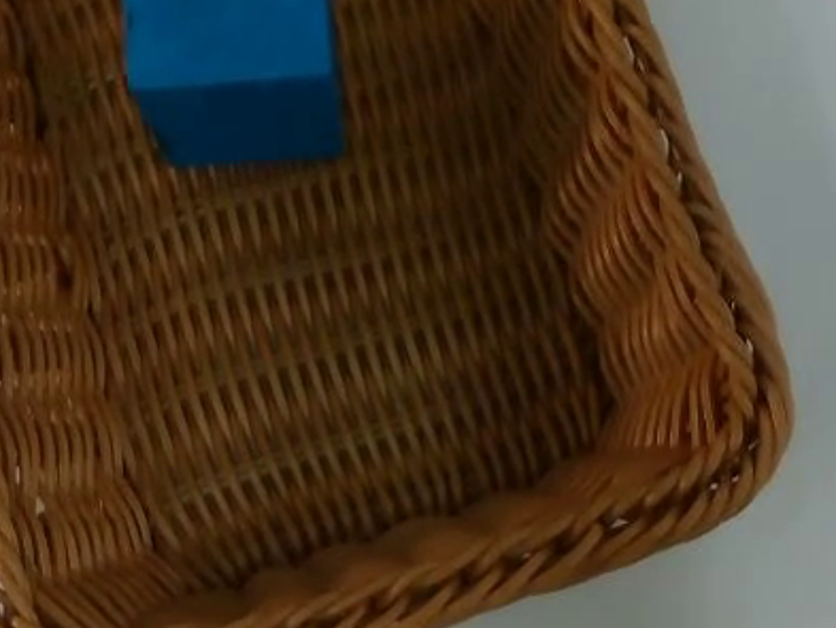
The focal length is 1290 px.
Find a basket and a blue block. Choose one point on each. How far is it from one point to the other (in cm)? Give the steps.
Basket: pixel (403, 577), depth ≈ 29.1 cm
Blue block: pixel (232, 28), depth ≈ 31.7 cm
Difference in the image plane ≈ 13.7 cm
Depth difference = 31.7 − 29.1 = 2.6 cm
Distance = √(difference in the image plane² + depth difference²) = √(13.7² + 2.6²) = 13.9 cm
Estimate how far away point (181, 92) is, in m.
0.318
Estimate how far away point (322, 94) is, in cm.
32.4
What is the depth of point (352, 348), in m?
0.355
